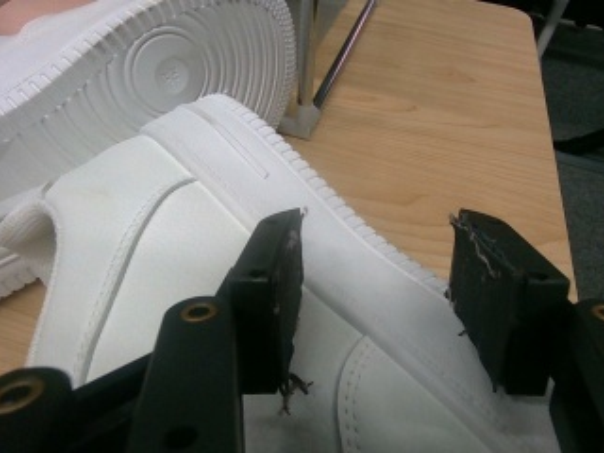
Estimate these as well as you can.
(1) How far is the rack leg at pixel (x=306, y=55) to point (x=319, y=380), in mm? No need to be exact. Return JSON.
Solution: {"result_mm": 201}
(2) How far does point (x=225, y=359) sit from point (x=410, y=302), in mm? No need to be exact. Return JSON.
Solution: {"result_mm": 50}
(3) Estimate the distance between the camera and point (x=23, y=187). Use mm. No need to be exact. Return JSON.
Solution: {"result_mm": 165}
(4) How far away does the rack leg at pixel (x=306, y=55) sit from the point where this was shot, in mm? No need to be exact. Return JSON.
Solution: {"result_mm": 241}
(5) Tell me how far into the scene point (x=319, y=380) sits, measured from the camera. Use mm. No need to be exact. Return JSON.
Solution: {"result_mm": 93}
